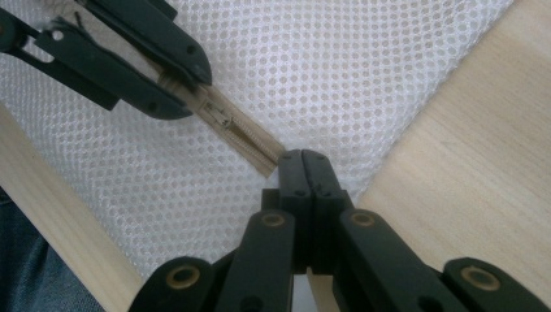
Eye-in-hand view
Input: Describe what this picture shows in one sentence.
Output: Two dark robot grippers are at work over a white mesh bag with a beige zipper, which lies on a light wooden table.
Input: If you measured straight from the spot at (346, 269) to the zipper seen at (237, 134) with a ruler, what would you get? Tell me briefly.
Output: 70 mm or so.
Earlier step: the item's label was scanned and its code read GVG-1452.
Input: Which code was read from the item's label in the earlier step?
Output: GVG-1452
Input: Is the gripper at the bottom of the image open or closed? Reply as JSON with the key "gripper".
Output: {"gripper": "closed"}
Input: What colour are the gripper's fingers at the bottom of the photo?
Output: Black or very dark
